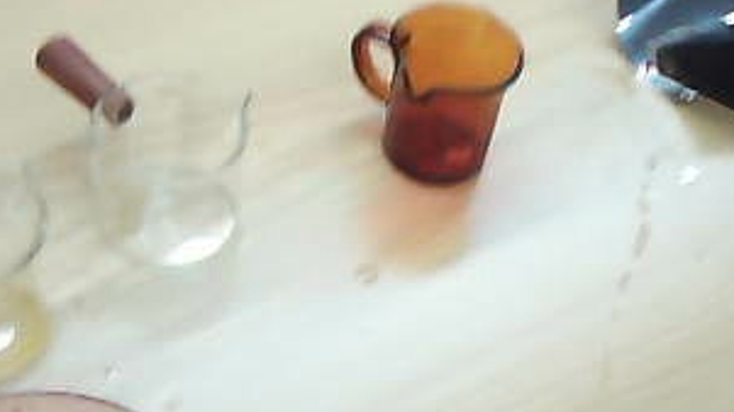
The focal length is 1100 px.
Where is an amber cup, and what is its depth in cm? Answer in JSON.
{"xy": [457, 54], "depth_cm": 48.7}
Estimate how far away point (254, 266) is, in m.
0.461
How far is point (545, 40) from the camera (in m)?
0.583
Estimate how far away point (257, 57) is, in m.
0.541
